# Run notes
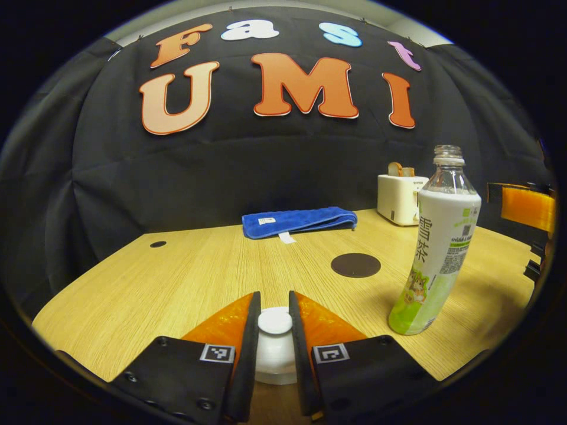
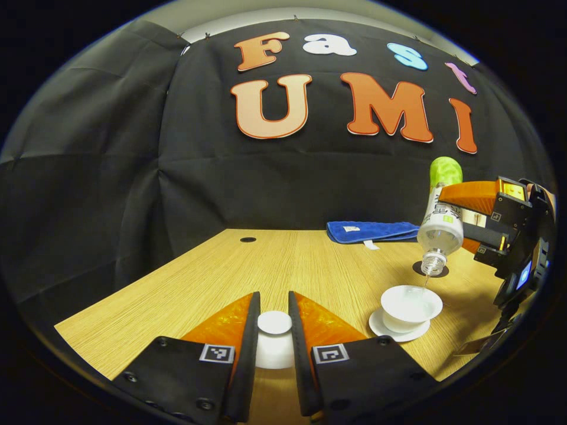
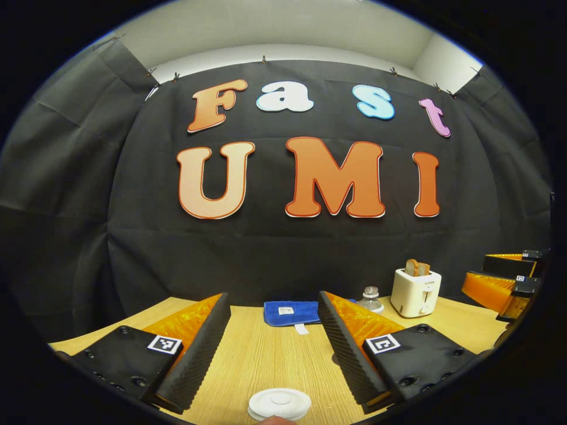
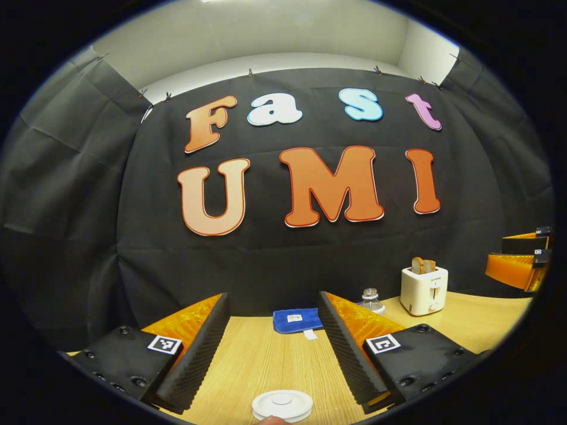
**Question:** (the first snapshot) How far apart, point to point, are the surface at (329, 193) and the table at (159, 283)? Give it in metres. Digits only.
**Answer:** 0.567

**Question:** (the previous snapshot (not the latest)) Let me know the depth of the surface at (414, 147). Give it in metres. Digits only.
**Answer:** 0.601

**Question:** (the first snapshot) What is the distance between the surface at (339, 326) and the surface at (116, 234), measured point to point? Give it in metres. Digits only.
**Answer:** 0.811

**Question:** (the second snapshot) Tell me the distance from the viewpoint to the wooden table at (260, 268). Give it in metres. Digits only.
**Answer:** 0.403

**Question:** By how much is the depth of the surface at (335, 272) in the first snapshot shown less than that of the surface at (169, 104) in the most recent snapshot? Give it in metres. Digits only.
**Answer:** 0.455

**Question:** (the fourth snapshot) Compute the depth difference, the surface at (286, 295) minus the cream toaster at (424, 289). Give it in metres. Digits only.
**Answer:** 0.216

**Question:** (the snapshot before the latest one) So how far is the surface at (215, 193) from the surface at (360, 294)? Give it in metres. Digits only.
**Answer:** 0.672

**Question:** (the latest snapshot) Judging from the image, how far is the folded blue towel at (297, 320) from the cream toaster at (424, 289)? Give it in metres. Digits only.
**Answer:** 0.423

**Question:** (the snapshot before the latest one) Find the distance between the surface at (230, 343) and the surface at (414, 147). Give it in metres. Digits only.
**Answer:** 1.003

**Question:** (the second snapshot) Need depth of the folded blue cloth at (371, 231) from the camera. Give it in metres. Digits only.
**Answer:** 0.587

